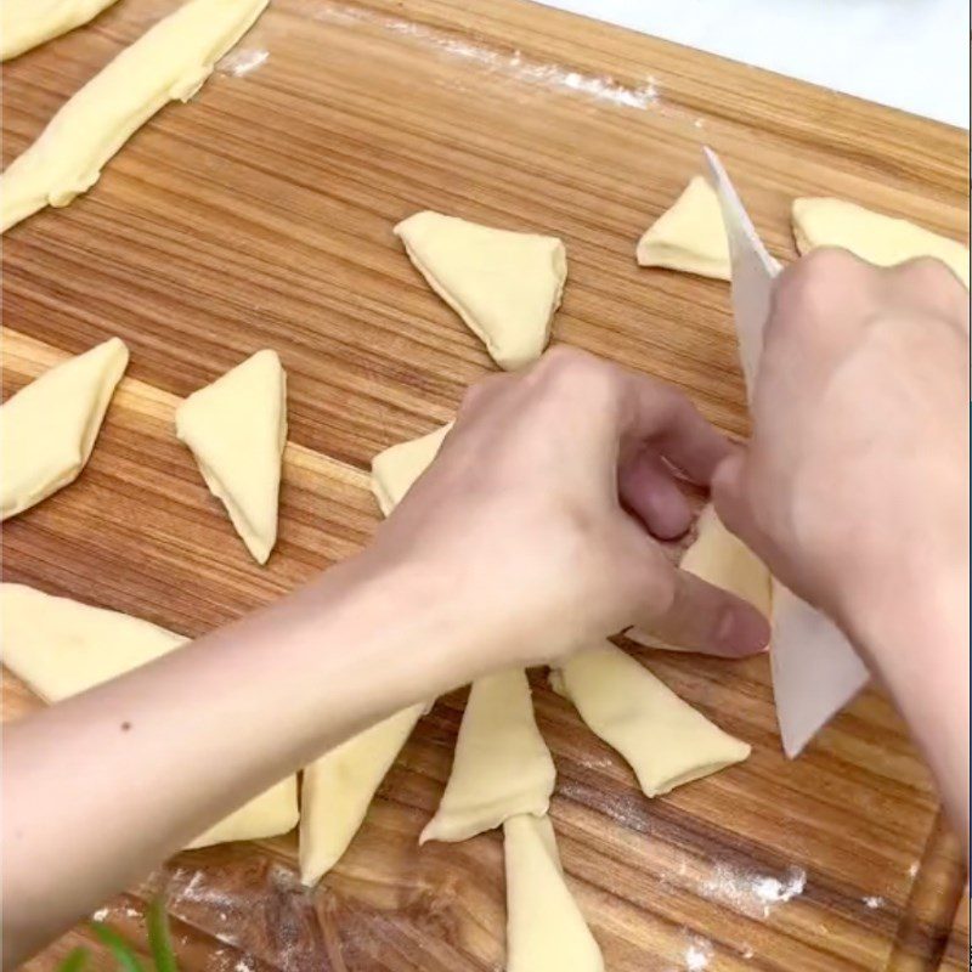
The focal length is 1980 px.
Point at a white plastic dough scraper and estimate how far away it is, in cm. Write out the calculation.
Location: (796, 625)
Opposite edges: (708, 148), (815, 732)
Span in the image = √((815 - 708)² + (732 - 148)²) = 594 px
Actual span ≈ 20.5 cm
Distance = focal length × actual span / span in the image = 1980 × 20.5 / 594 = 68.3 cm
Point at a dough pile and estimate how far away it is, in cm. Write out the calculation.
Location: (241, 445)
Opposite edges: (236, 367), (258, 561)
Span in the image = √((258 - 236)² + (561 - 367)²) = 195 px
Actual span ≈ 7.8 cm
Distance = focal length × actual span / span in the image = 1980 × 7.8 / 195 = 79.2 cm
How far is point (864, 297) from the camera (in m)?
0.622
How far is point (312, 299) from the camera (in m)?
0.833
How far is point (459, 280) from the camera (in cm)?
81.7
